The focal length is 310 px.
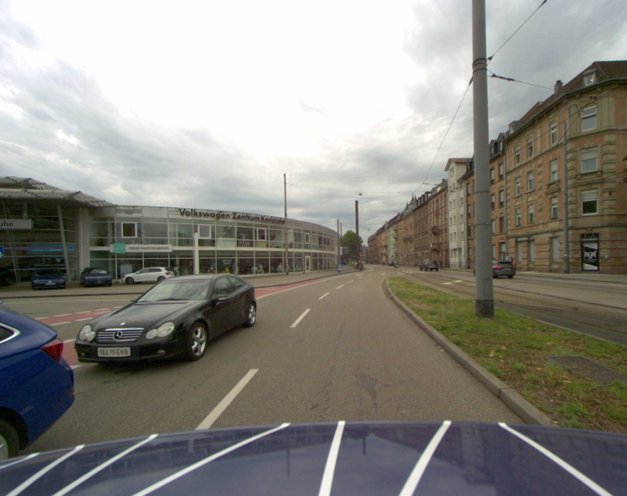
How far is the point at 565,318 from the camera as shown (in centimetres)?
790

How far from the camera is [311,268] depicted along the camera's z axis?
147 feet

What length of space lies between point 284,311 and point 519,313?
764 cm

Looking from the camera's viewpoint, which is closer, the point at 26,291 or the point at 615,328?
the point at 615,328

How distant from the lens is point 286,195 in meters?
39.3

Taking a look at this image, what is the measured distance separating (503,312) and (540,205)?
2712 centimetres

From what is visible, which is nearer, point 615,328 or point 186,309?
point 186,309

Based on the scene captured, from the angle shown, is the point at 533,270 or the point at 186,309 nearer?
the point at 186,309

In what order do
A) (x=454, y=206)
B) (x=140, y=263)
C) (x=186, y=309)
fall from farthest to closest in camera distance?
1. (x=454, y=206)
2. (x=140, y=263)
3. (x=186, y=309)

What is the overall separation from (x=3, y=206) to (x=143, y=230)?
12.0 m

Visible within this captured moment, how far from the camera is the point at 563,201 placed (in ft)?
85.7

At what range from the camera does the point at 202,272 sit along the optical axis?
113 ft

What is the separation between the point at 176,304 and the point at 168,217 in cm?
2756

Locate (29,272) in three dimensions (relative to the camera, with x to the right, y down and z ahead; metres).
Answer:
(-25.01, 2.27, 30.34)

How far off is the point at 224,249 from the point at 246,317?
28.0 meters

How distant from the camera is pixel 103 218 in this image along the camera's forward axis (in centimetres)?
3272

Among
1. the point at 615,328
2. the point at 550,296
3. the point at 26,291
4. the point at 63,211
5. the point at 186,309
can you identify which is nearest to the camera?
the point at 186,309

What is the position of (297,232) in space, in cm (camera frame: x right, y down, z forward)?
(-219, -224, 4800)

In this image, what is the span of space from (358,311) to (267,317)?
2959 millimetres

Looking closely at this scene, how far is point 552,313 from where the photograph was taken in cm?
847

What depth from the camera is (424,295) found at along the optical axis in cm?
1263

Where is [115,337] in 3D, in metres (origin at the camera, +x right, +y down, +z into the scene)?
(-2.83, 1.32, 4.77)

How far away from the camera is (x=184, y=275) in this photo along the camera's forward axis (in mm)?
34200
